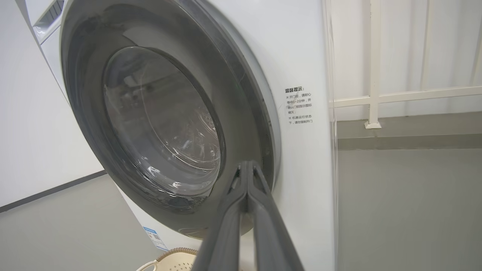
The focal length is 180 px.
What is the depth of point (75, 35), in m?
0.274
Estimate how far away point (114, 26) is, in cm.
25.1
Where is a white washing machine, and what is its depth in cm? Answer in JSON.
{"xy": [194, 76], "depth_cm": 21.2}
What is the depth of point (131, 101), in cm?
38.6
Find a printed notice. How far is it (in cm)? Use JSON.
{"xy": [298, 106], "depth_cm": 21.2}
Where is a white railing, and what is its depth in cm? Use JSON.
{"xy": [372, 100], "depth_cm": 85.0}
